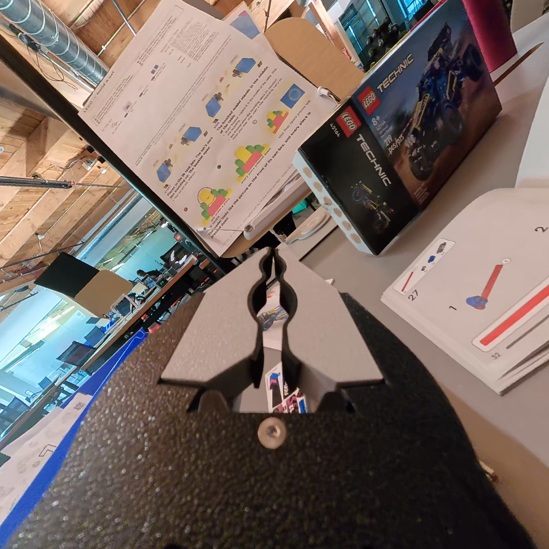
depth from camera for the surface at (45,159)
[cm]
about 370.9 centimetres
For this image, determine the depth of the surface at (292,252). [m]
about 0.454 metres
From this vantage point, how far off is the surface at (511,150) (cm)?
about 22.7 centimetres
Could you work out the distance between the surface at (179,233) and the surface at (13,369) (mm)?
about 5453 millimetres
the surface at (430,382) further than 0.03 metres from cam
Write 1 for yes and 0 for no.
1
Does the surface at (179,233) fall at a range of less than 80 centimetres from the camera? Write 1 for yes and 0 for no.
0
